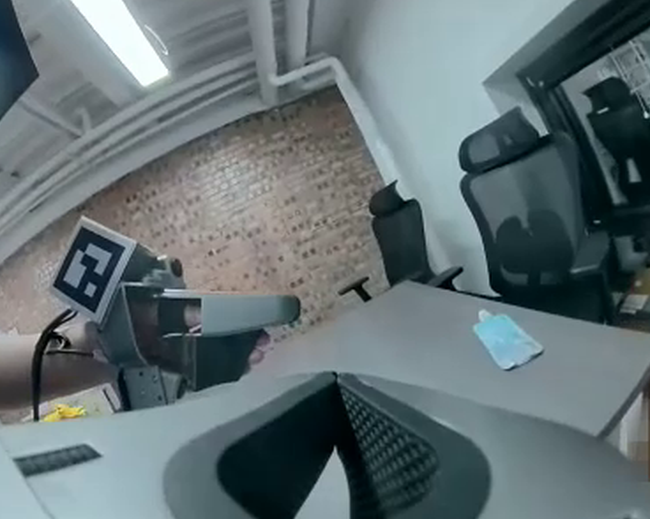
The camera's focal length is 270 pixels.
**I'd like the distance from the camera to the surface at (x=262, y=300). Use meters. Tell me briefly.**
From the lens, the surface at (x=262, y=300) is about 0.18 metres away.

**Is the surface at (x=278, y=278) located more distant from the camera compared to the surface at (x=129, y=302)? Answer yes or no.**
yes

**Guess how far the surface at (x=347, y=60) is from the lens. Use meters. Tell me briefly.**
The estimated depth of the surface at (x=347, y=60) from the camera is 1.97 metres.

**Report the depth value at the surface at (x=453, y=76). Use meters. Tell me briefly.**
The surface at (x=453, y=76) lies at roughly 1.11 metres from the camera.

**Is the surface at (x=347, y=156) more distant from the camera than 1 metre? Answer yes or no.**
yes

